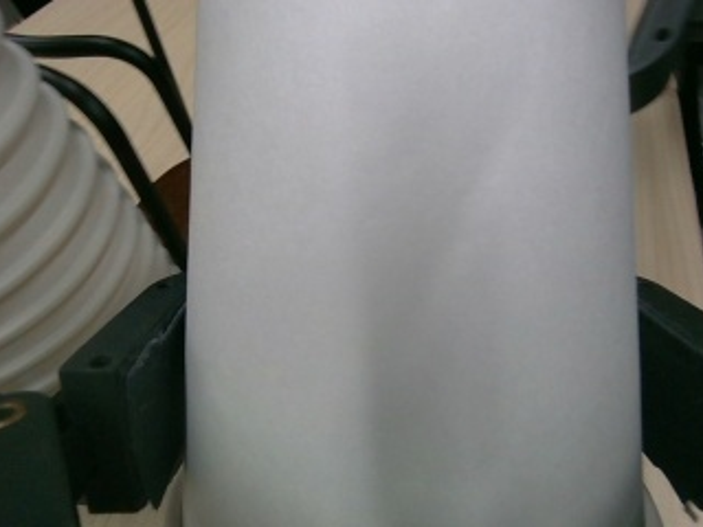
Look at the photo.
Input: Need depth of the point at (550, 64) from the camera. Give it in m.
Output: 0.053
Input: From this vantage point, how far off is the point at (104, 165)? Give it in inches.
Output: 5.8
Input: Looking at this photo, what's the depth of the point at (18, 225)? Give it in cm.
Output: 10.9
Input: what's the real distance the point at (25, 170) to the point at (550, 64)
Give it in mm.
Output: 112
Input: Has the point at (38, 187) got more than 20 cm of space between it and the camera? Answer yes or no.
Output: No
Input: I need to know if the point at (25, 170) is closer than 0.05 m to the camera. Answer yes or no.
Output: No
